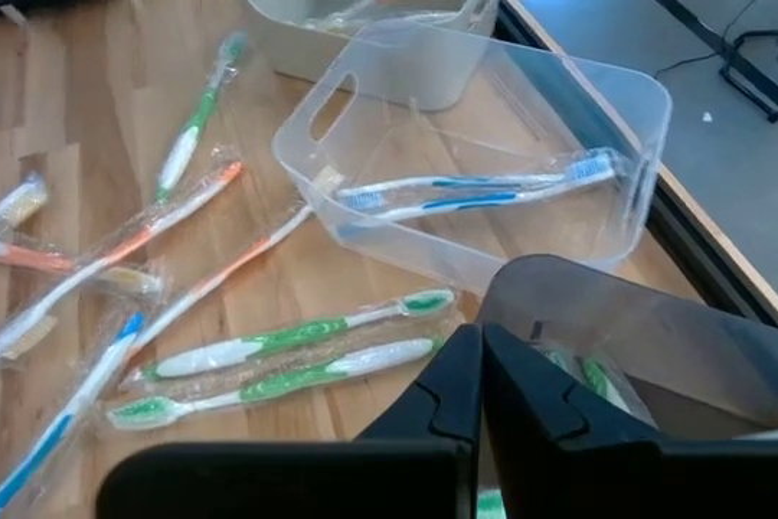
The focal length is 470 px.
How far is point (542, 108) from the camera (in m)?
0.370
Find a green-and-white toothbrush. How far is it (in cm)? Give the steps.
Pixel: (225, 353)
Edge pixels: (124, 379), (454, 296)
Apparent size = √((454 − 124)² + (379 − 296)²) = 340 px
Actual size ≈ 19.6 cm
Distance = focal length × actual size / apparent size = 470 × 19.6 / 340 = 27.1 cm
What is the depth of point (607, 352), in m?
0.254
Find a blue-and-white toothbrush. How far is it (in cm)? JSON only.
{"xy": [113, 358], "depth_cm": 26.4}
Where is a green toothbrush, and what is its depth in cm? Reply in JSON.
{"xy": [232, 48], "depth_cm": 42.6}
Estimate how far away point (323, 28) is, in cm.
41.0
